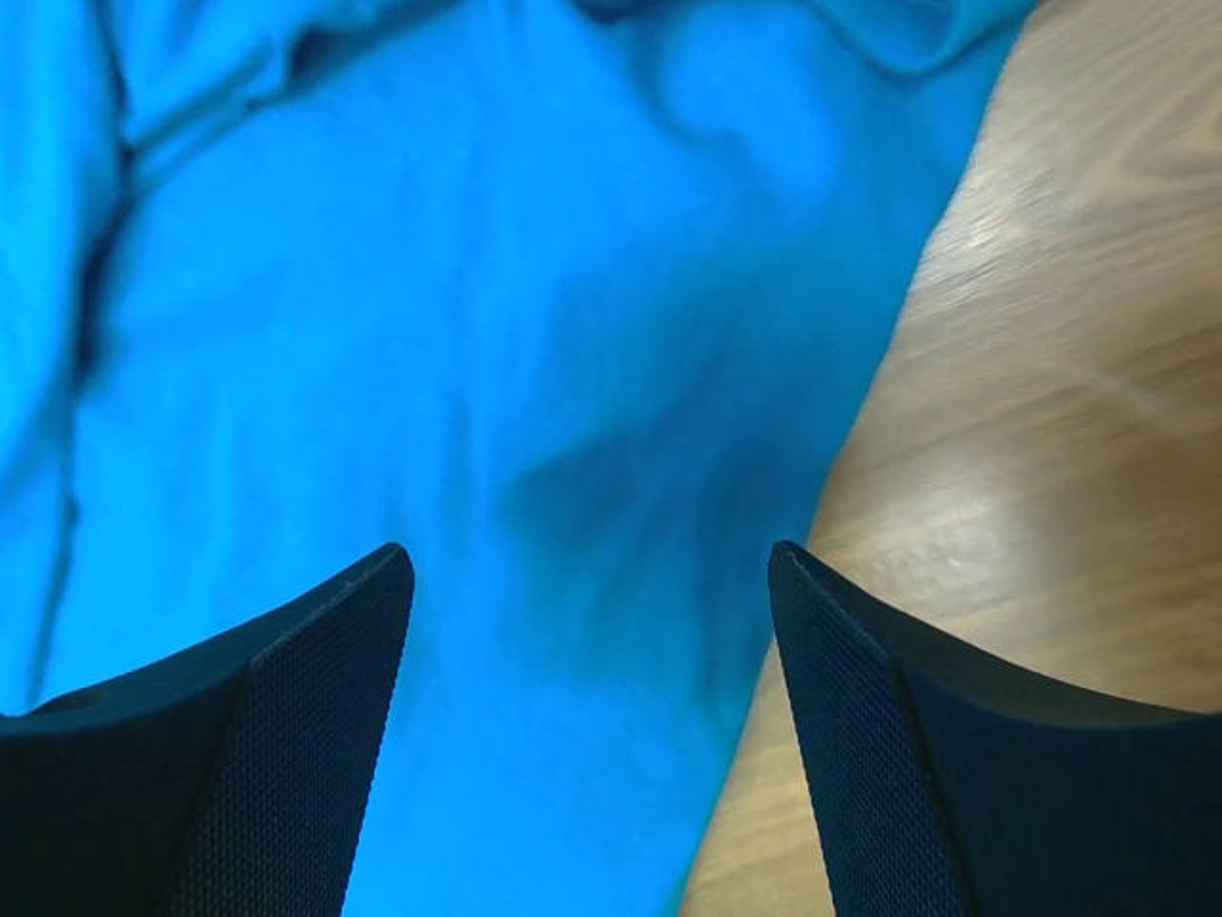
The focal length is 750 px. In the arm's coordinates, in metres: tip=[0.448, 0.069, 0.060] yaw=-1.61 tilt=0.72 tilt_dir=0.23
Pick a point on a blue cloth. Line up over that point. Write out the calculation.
Blue cloth: pixel (520, 291)
Where the gripper would land: (626, 514)
Gap right in the image: about -0.024 m
Gap up in the image: about 0.054 m
Image right, in the arm's axes = (cos(yaw), sin(yaw)) = (cos(-1.61), sin(-1.61)) = (-0.039, -0.999)
Image up, in the arm's axes = (-sin(yaw), cos(yaw)) = (0.999, -0.039)
Move = gap right * image right + gap up * image up = -0.024 * (-0.039, -0.999) + 0.054 * (0.999, -0.039) = (0.055, 0.022) m
Target = tip + move = (0.448, 0.069) + (0.055, 0.022) = (0.503, 0.091) m
Distance to move = sqrt(0.055^2 + 0.022^2) = 0.059 m
Lined up already (within 0.02 m)? 0.059 >= 0.02, so no
